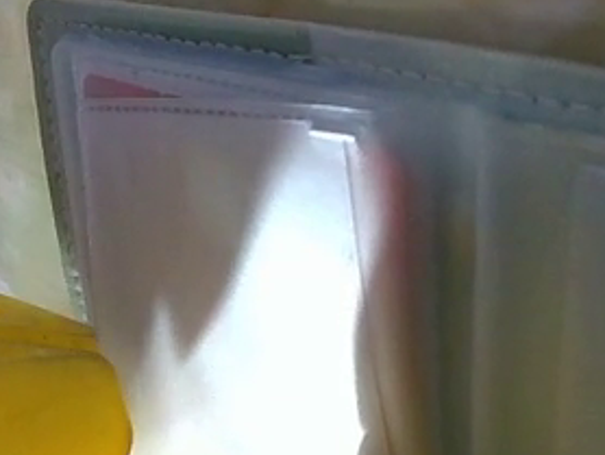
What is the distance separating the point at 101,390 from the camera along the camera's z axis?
110mm

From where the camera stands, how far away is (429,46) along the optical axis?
79mm

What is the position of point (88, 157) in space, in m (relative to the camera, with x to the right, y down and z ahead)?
(-0.031, -0.010, 0.123)

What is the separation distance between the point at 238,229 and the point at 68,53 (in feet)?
0.142

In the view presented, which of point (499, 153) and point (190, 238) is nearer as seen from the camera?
point (499, 153)

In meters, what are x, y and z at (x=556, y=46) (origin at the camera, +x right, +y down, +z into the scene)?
(0.021, -0.015, 0.070)

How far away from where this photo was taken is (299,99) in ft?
0.287

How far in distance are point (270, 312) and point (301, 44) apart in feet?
0.103

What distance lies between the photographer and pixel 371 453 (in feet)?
0.312

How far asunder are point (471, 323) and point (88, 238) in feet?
0.235

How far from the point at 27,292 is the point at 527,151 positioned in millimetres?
136

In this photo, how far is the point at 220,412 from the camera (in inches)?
4.55

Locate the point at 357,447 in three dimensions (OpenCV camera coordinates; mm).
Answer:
(6, 25, 96)

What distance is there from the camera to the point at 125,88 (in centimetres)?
11.1

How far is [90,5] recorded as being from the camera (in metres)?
0.124

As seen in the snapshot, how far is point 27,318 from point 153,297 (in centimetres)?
2.4

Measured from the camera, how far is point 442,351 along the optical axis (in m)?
0.084

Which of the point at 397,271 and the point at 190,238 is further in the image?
the point at 190,238

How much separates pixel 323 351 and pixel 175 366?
0.110 ft

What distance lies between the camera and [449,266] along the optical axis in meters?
0.081
